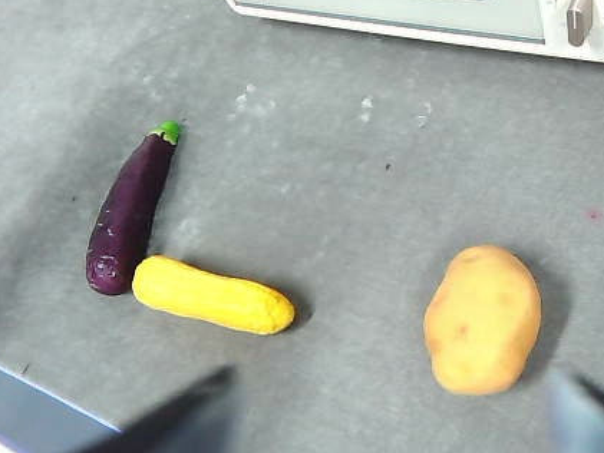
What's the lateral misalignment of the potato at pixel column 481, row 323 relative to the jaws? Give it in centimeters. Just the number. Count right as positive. 4.8
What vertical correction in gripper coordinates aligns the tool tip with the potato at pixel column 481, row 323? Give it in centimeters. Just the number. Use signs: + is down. 9.3
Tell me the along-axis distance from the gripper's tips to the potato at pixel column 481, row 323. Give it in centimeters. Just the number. 20.6
